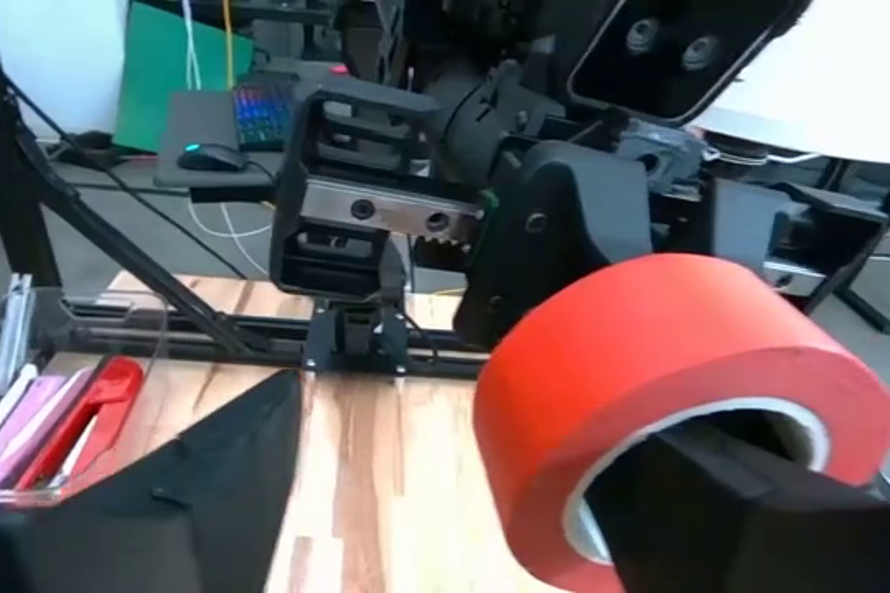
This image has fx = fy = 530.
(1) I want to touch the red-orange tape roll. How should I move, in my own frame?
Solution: I can touch the red-orange tape roll with my fingertips by moving 0.029 m to the right, 0.024 m up and 0.029 m back.
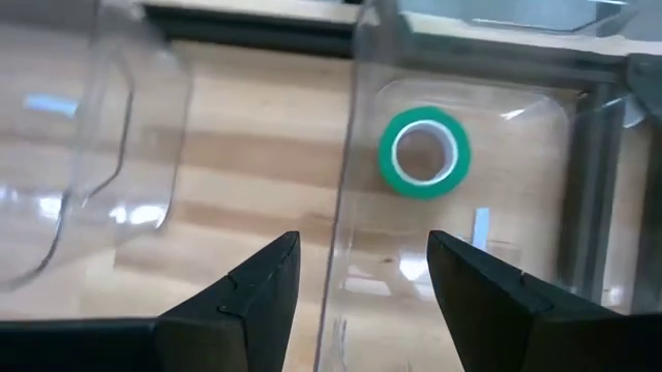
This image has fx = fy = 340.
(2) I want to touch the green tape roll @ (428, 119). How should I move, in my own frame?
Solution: I can touch the green tape roll with my fingertips by moving 0.050 m to the right, 0.020 m up and 0.126 m forward.
